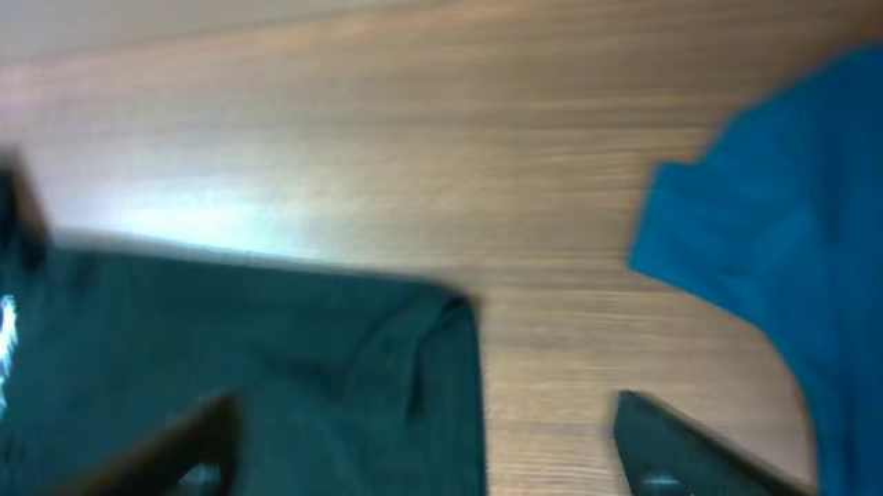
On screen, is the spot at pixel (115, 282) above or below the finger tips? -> above
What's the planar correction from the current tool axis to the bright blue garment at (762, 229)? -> 0.211 m to the right, 0.039 m down
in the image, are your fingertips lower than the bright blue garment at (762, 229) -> yes
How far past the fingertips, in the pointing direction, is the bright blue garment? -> 0.198 m
